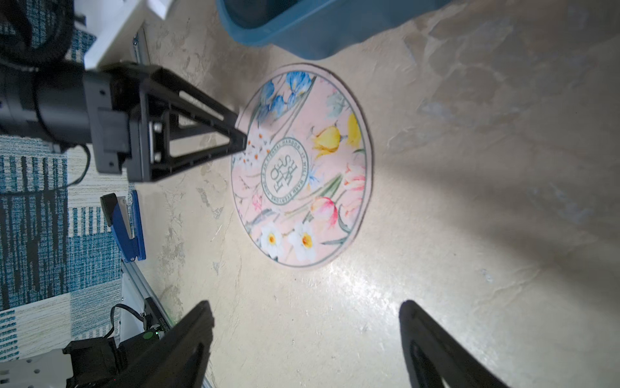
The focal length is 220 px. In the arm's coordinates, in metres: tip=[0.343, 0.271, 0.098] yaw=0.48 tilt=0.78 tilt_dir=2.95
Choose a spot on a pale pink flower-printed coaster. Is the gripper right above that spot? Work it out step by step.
Pale pink flower-printed coaster: pixel (302, 174)
Where the gripper would land: (377, 265)
Error right in the image ≈ -0.070 m
Error up in the image ≈ 0.066 m
Image right, in the arm's axes = (cos(yaw), sin(yaw)) = (cos(0.48), sin(0.48)) = (0.887, 0.462)
Image up, in the arm's axes = (-sin(yaw), cos(yaw)) = (-0.462, 0.887)
Move = error right × image right + error up × image up = -0.070 × (0.887, 0.462) + 0.066 × (-0.462, 0.887) = (-0.093, 0.026) m
New position = tip + move = (0.343, 0.271) + (-0.093, 0.026) = (0.250, 0.297) m
Distance to move = √((-0.093)² + 0.026²) = 0.097 m
Lined up (within 0.02 m)? 0.097 ≥ 0.02, so no
